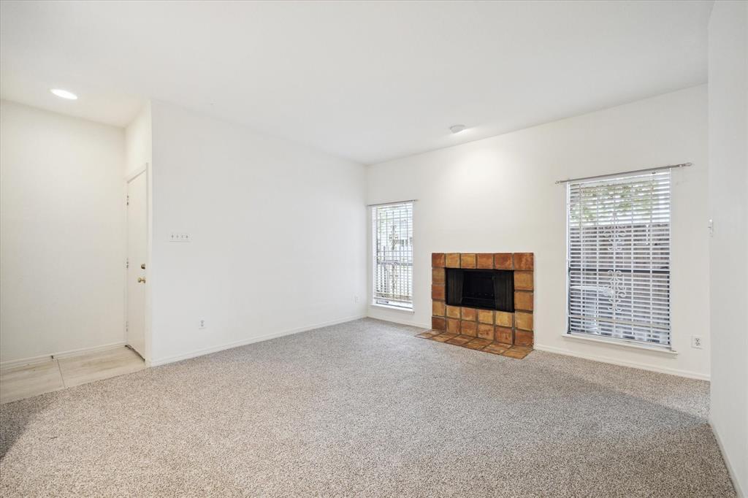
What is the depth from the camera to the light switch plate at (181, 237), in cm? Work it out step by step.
Opposite edges: (168, 237), (191, 237)
Physical span across the line of sight ≈ 24.1 cm
Span in pixels = 191 − 168 = 23 px
Focal length ≈ 340 px
Distance from the camera = focal length × physical span ÷ span in pixels = 340 × 24.1 ÷ 23 = 356.3 cm
